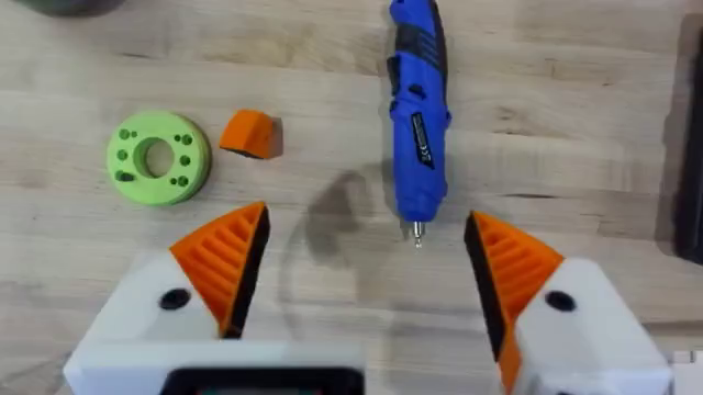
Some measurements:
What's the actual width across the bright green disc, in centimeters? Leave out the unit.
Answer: 9.1
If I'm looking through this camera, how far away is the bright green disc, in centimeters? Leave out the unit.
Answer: 36.8
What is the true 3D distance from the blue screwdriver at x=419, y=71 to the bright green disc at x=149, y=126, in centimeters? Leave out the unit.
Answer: 24.9
